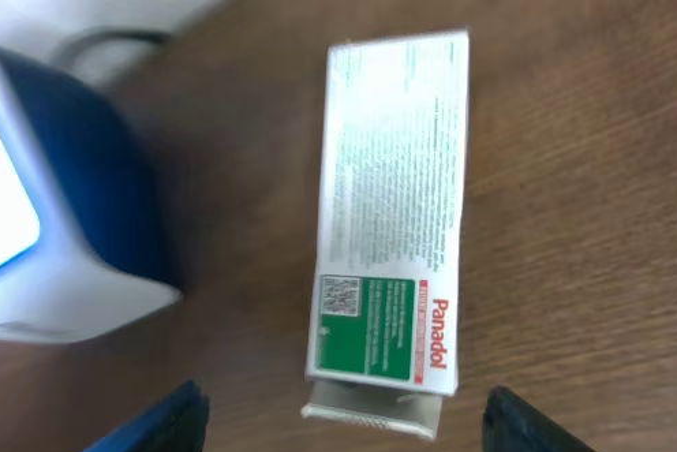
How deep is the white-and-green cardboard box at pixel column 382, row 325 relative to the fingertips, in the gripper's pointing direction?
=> 7.5 cm.
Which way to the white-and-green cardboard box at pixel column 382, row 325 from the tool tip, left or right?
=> Right.
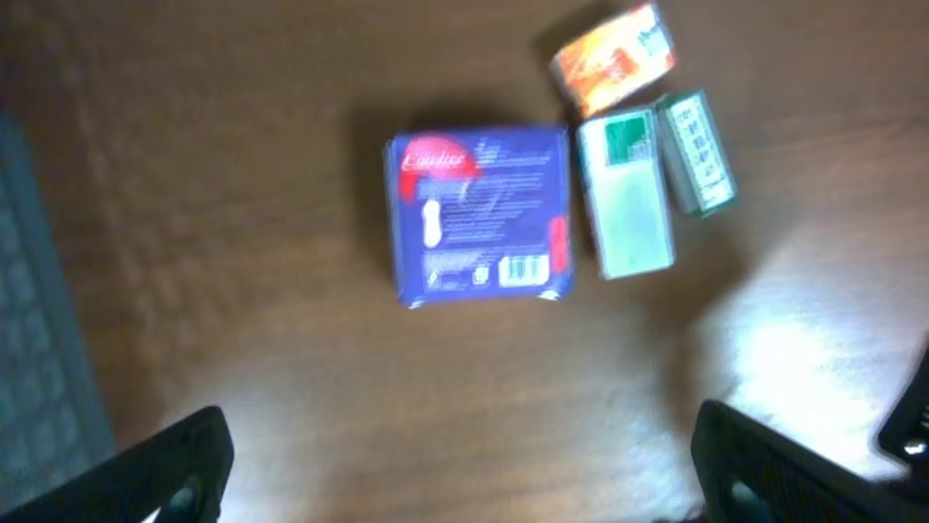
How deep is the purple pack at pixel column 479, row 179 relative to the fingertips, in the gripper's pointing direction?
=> 24.4 cm.
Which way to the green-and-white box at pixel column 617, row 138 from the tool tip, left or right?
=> Right.
